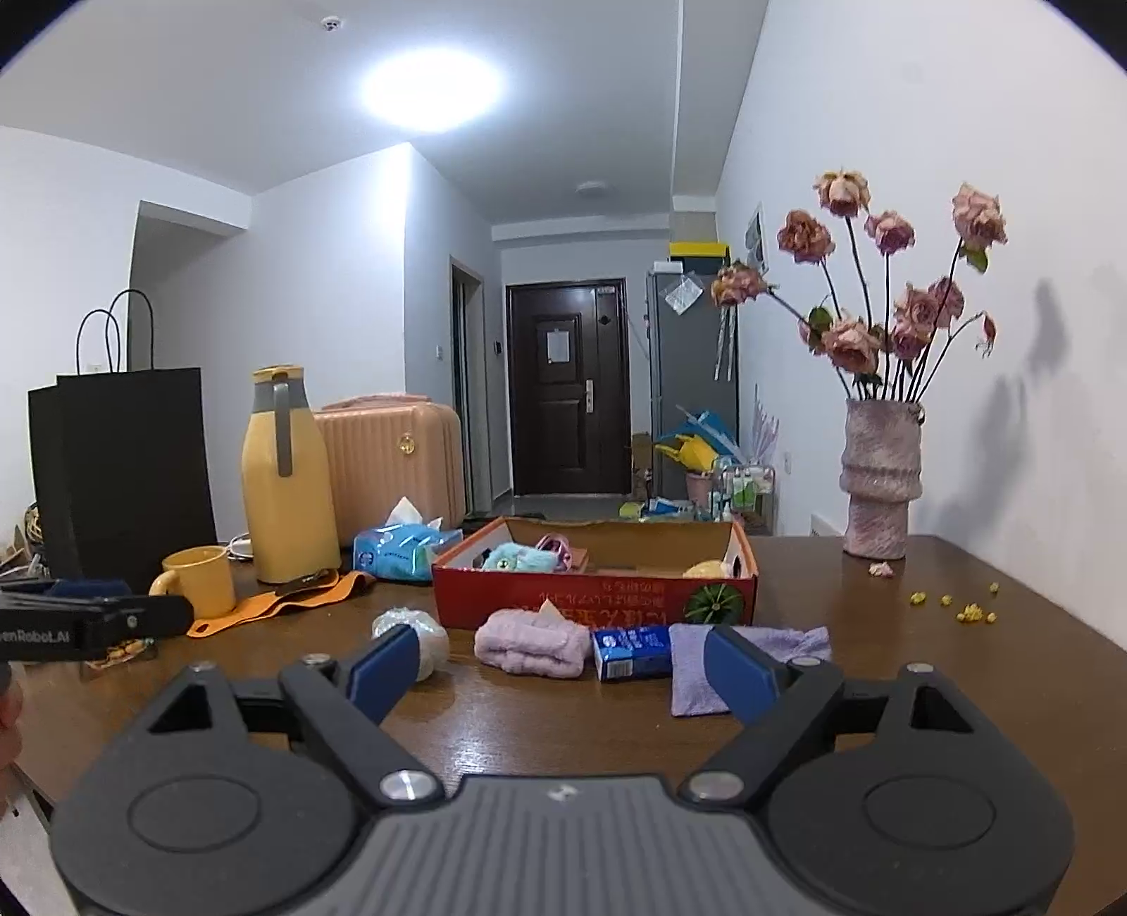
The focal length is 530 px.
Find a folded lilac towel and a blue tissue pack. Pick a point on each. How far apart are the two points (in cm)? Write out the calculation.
Folded lilac towel: at (532, 645), depth ~ 44.1 cm
Blue tissue pack: at (631, 652), depth ~ 42.5 cm
Difference across the image ~ 8.3 cm
Depth difference = 44.1 - 42.5 = 1.6 cm
Straight-line distance = sqrt(difference across the image**2 + depth difference**2) = sqrt(8.3**2 + 1.6**2) = 8.5 cm
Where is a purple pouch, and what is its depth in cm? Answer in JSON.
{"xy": [689, 676], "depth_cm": 38.7}
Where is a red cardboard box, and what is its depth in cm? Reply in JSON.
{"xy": [596, 599], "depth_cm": 49.5}
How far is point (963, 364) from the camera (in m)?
0.69
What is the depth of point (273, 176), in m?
2.67
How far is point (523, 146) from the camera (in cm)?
288.7
